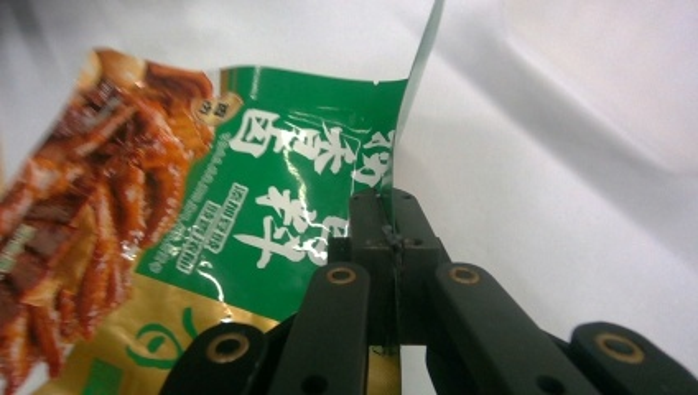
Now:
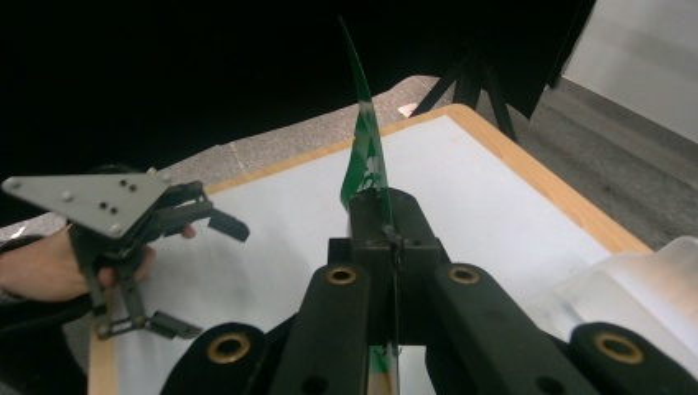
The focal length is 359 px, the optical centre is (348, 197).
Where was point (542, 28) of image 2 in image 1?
out of view
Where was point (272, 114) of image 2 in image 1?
out of view
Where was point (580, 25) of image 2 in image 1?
out of view
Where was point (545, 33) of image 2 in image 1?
out of view
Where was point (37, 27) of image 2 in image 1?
out of view
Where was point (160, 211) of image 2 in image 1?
out of view
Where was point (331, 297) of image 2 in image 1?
on the gripper
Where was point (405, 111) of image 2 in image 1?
out of view
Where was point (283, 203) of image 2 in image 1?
out of view
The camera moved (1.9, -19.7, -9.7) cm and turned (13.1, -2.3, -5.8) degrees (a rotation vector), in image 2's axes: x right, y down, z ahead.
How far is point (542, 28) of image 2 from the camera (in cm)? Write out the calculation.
Match in image 1: out of view, so can't triangulate
Depth: about 120.5 cm
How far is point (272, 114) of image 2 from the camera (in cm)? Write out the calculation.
Match in image 1: out of view, so can't triangulate
Depth: about 131.9 cm
